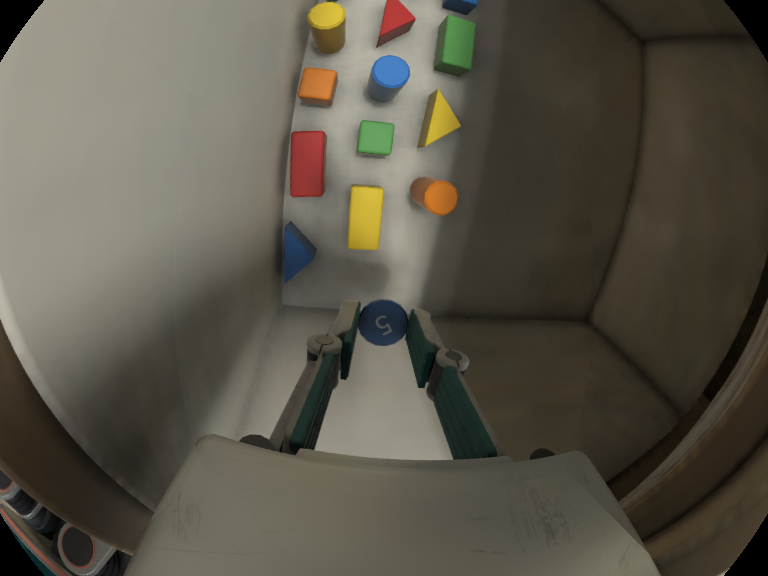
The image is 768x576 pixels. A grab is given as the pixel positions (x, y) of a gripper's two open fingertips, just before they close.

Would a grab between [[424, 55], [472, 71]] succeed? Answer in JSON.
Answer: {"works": true}

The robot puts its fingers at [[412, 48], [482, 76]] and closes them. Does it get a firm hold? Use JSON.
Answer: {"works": true}

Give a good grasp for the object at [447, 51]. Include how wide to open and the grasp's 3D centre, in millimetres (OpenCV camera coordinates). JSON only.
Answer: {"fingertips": [[425, 42], [474, 56]], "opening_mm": 52, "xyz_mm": [66, -237, 186]}

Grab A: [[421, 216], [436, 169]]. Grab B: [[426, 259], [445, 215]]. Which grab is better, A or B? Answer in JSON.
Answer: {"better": "A", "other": "finger_hits_object"}

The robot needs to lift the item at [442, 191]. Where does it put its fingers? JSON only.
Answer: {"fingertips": [[420, 218], [440, 169]]}

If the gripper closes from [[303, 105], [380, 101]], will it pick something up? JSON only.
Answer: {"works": false, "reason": "finger_hits_object"}

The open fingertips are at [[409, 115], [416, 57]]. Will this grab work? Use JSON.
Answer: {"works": false, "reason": "slips"}

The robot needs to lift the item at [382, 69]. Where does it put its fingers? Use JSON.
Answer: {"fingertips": [[358, 71], [412, 93]]}

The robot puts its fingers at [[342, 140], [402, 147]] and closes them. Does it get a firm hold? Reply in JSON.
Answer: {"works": true}

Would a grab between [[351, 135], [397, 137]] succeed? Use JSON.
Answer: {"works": true}

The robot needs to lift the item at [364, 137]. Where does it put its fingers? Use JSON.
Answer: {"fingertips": [[346, 137], [400, 143]]}

